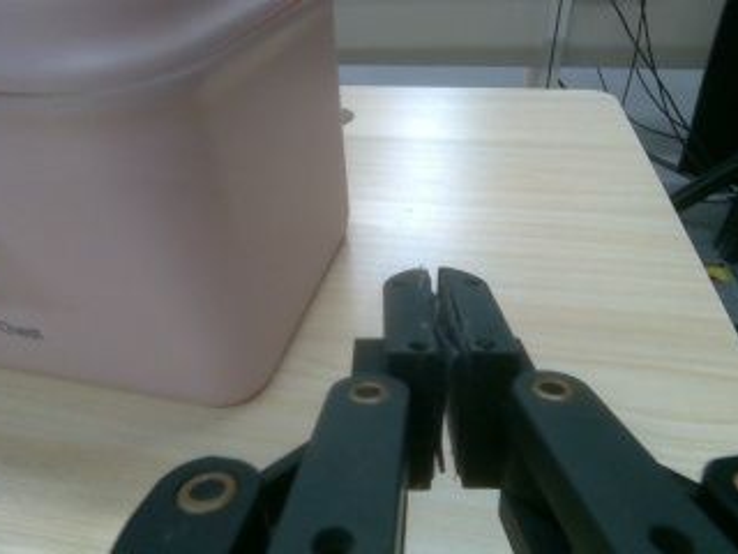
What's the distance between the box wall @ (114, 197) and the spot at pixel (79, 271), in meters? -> A string stretched from the box wall @ (114, 197) to the spot at pixel (79, 271) would measure 0.038 m.
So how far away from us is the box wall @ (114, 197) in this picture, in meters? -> The camera is separated from the box wall @ (114, 197) by 0.140 m.
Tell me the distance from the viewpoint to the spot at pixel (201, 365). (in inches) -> The spot at pixel (201, 365) sits 7.3 in from the camera.
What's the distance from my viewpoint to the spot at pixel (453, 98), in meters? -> Looking through the camera, the spot at pixel (453, 98) is about 0.455 m away.
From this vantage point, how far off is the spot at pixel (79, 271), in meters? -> From where the picture was taken, the spot at pixel (79, 271) is about 0.163 m away.
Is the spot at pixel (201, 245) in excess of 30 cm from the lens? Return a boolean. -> False
